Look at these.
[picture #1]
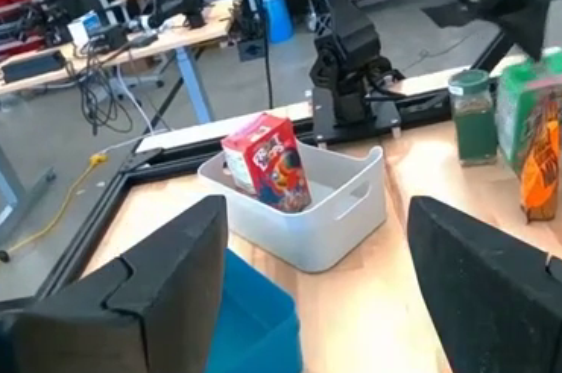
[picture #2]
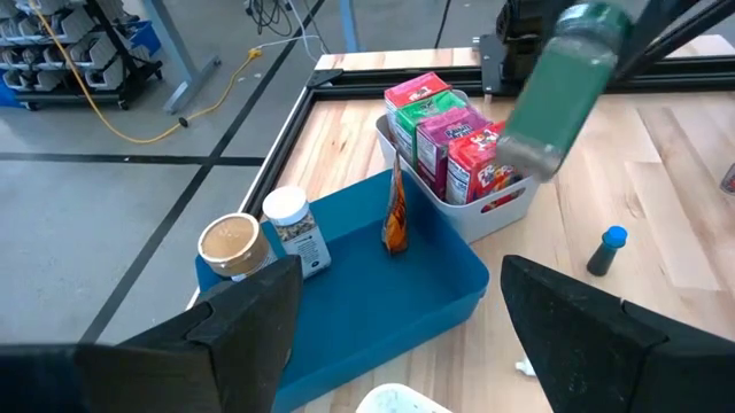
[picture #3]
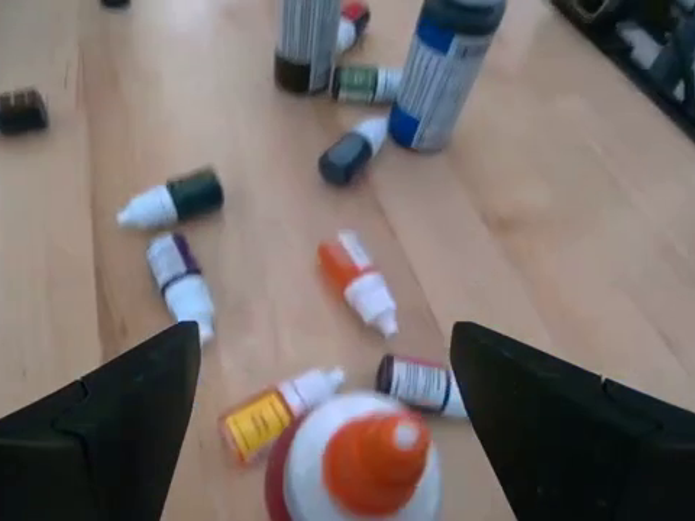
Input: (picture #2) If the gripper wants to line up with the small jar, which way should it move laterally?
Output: Left
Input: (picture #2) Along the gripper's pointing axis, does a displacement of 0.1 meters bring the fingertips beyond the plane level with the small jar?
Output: No
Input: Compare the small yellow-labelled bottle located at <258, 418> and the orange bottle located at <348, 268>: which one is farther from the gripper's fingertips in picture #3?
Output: The orange bottle
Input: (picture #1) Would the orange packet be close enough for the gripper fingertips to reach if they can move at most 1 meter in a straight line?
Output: Yes
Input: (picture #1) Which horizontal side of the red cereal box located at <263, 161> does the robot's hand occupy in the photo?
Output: Right
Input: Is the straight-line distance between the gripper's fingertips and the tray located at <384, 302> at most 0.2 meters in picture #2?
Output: No
